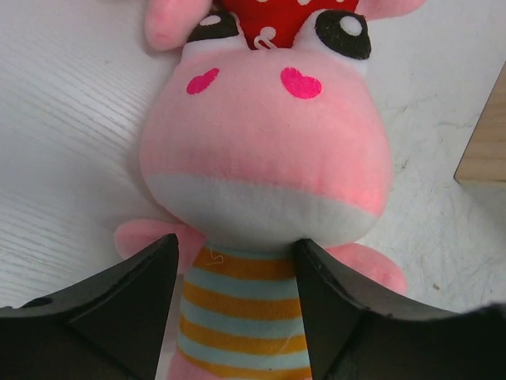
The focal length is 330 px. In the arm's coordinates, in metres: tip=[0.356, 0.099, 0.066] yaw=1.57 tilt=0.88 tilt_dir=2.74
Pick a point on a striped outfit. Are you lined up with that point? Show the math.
Striped outfit: at (241, 325)
Where the gripper would land, going straight down: (236, 241)
Error right in the image ≈ -0.002 m
Error up in the image ≈ -0.036 m
Image right, in the arm's axes = (cos(yaw), sin(yaw)) = (cos(1.57), sin(1.57)) = (0.001, 1.000)
Image up, in the arm's axes = (-sin(yaw), cos(yaw)) = (-1.000, 0.001)
Move = error right × image right + error up × image up = -0.002 × (0.001, 1.000) + (-0.036) × (-1.000, 0.001) = (0.036, -0.002) m
Target = tip + move = (0.356, 0.099) + (0.036, -0.002) = (0.392, 0.097) m
Length of the move = √(0.036² + (-0.002)²) = 0.036 m
Lined up (within 0.02 m)? 0.036 ≥ 0.02, so no
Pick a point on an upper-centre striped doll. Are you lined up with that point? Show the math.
Upper-centre striped doll: at (265, 153)
Where the gripper would land, going straight down: (236, 241)
Error right in the image ≈ -0.005 m (as if seen from straight overhead; perspective puts the point's pixel right of the landing spot)
Error up in the image ≈ 0.038 m
Image right, in the arm's axes = (cos(yaw), sin(yaw)) = (cos(1.57), sin(1.57)) = (0.001, 1.000)
Image up, in the arm's axes = (-sin(yaw), cos(yaw)) = (-1.000, 0.001)
Move = error right × image right + error up × image up = -0.005 × (0.001, 1.000) + 0.038 × (-1.000, 0.001) = (-0.038, -0.005) m
Target = tip + move = (0.356, 0.099) + (-0.038, -0.005) = (0.318, 0.094) m
Length of the move = √((-0.038)² + (-0.005)²) = 0.038 m
Lined up (within 0.02 m)? 0.038 ≥ 0.02, so no
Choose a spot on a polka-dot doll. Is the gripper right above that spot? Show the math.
Polka-dot doll: at (270, 22)
Where the gripper would land, going straight down: (236, 241)
Error right in the image ≈ 0.018 m
Error up in the image ≈ 0.099 m
Image right, in the arm's axes = (cos(yaw), sin(yaw)) = (cos(1.57), sin(1.57)) = (0.001, 1.000)
Image up, in the arm's axes = (-sin(yaw), cos(yaw)) = (-1.000, 0.001)
Move = error right × image right + error up × image up = 0.018 × (0.001, 1.000) + 0.099 × (-1.000, 0.001) = (-0.099, 0.018) m
Target = tip + move = (0.356, 0.099) + (-0.099, 0.018) = (0.257, 0.117) m
Length of the move = √((-0.099)² + 0.018²) = 0.101 m
Lined up (within 0.02 m)? 0.101 ≥ 0.02, so no
